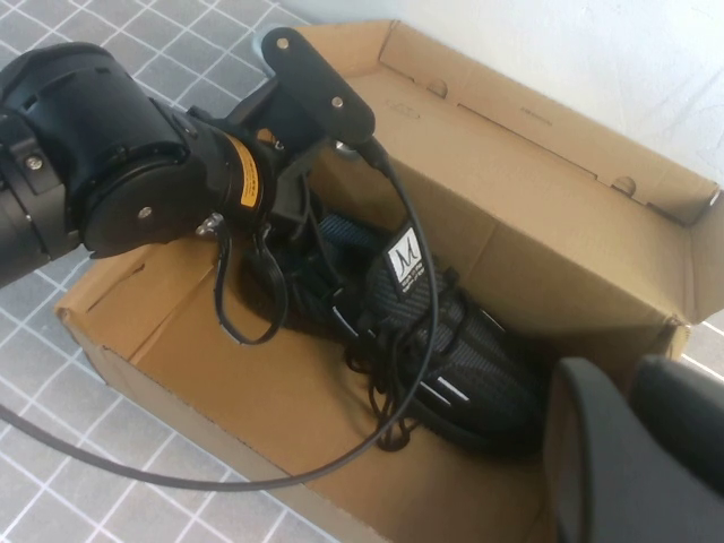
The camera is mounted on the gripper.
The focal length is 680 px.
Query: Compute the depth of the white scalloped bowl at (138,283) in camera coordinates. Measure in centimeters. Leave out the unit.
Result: not in this picture
Query: How much extra distance from the camera does the point at (285,329) have compared with the point at (251,205) in centimeters? Leave out the unit.
Result: 18.5
Query: Estimate depth: the point at (251,367). Measure in centimeters. Leave out the unit.
Result: 51.5
Query: What is the direct line distance between the point at (706,128) and the box at (543,216) in centimeters? Leave out the unit.
Result: 18.1
